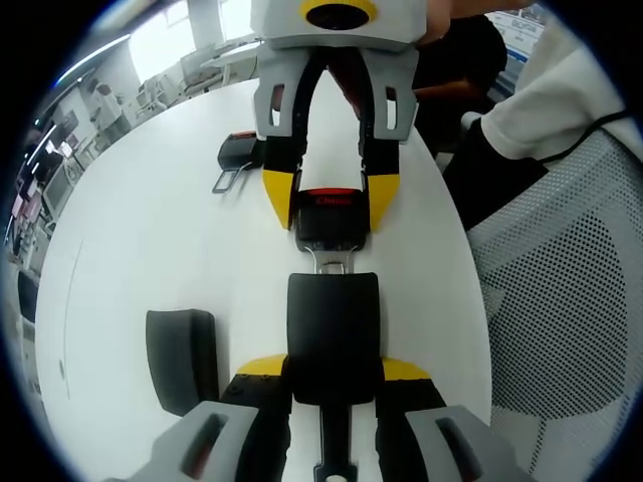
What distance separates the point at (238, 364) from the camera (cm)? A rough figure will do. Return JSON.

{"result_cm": 11}

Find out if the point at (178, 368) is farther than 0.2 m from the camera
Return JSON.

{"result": false}

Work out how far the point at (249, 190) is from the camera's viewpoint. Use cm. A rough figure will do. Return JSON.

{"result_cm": 18}

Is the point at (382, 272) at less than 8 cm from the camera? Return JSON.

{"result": false}

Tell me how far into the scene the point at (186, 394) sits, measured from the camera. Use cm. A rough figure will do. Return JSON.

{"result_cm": 9}

